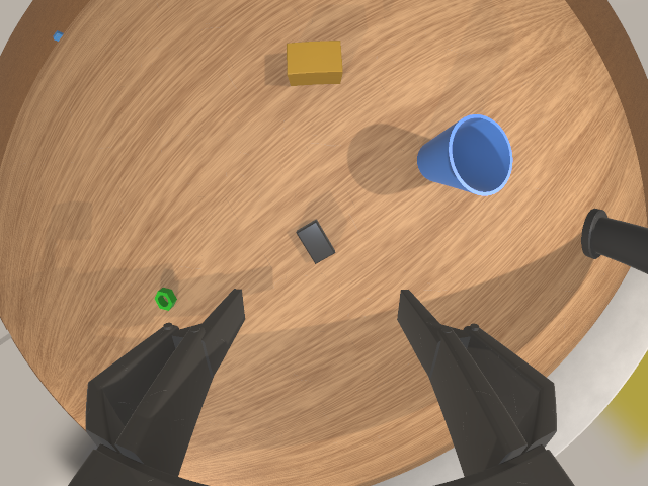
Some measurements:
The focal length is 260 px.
Identify the one closer to the camera: the nut at pixel <162, 300> or the cup at pixel <471, 156>.

the cup

Identify the one closer to the camera: the block at pixel <314, 63> or the point at <458, 105>.

the block at pixel <314, 63>

Identify the one closer to the camera: the point at <167, 273> or the point at <359, 64>.

the point at <359, 64>

Identify the one closer to the camera: the point at <260, 410> or the point at <370, 480>.

the point at <260, 410>

Camera distance of the point at <469, 8>? Give it in mm.

approx. 206 mm

depth of the point at <480, 102>
Give it in mm.

approx. 241 mm

